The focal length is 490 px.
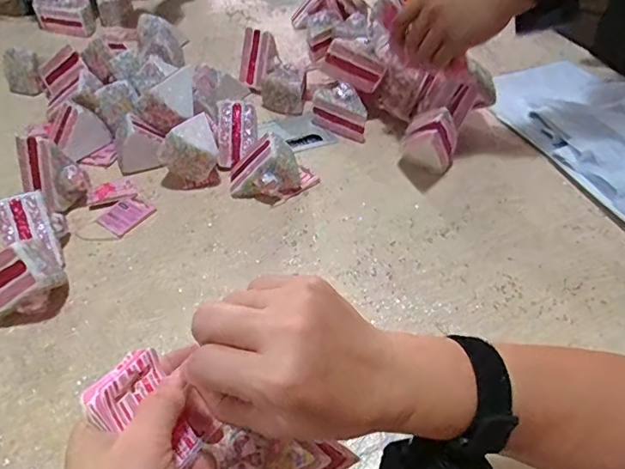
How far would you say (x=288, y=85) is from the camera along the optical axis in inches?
28.33

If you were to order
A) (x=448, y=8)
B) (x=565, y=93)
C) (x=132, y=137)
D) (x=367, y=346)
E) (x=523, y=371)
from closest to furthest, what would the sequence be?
(x=367, y=346) → (x=523, y=371) → (x=448, y=8) → (x=132, y=137) → (x=565, y=93)

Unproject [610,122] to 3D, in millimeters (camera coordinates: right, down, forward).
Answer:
(394, -148, 647)

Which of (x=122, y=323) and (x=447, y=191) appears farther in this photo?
(x=447, y=191)

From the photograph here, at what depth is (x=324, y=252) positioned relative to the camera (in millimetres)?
561

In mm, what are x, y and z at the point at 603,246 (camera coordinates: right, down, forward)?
(339, 14, 570)

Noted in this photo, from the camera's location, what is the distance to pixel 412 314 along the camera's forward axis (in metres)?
0.51

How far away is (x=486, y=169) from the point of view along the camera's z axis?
2.194 ft

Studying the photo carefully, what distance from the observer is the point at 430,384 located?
0.856 feet

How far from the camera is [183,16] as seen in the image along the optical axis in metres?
0.99

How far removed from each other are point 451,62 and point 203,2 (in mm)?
664

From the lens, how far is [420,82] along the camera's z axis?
2.174 feet

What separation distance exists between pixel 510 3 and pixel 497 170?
0.700 ft

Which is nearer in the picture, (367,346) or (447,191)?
(367,346)

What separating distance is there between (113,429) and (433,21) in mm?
527

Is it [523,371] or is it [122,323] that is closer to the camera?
[523,371]

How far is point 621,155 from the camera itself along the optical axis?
641 mm

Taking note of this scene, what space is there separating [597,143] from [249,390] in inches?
24.41

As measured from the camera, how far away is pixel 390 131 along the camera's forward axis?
0.72 m

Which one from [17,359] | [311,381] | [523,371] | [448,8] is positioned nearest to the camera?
[311,381]

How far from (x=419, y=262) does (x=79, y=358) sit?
0.36m

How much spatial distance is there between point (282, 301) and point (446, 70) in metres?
0.48

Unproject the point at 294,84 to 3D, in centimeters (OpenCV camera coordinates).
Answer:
(-2.7, -22.0, 71.9)
